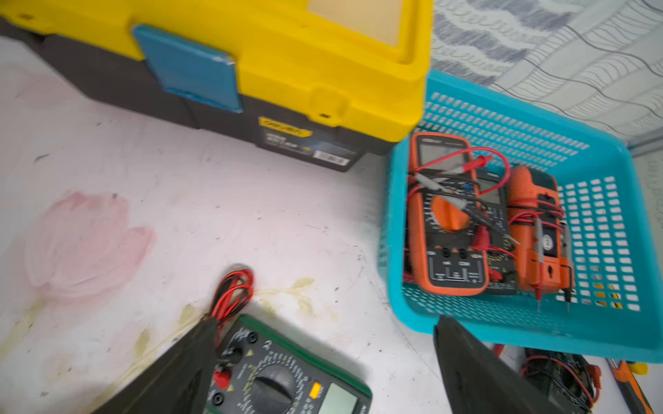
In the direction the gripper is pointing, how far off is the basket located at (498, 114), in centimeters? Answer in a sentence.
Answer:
The forward distance from the fingertips along the approach axis to the basket located at (498, 114) is 24.5 cm.
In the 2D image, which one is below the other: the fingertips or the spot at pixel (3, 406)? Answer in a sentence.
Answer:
The spot at pixel (3, 406) appears below the fingertips in the 2D image.
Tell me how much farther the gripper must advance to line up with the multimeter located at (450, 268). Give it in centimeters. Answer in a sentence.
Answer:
The fingertips would come level with the multimeter located at (450, 268) after a forward move of 11.6 cm.
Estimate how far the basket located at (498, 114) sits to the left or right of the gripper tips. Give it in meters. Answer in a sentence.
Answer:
Relative to the jaws, the side-to-side position of the basket located at (498, 114) is 0.216 m right.
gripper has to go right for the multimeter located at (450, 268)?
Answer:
yes
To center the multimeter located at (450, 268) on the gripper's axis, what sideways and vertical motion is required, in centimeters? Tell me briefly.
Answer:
Shift 12.2 cm right and 7.2 cm down.
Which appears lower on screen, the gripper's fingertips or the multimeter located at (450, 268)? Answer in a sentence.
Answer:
In the camera image, the gripper's fingertips appear lower than the multimeter located at (450, 268).
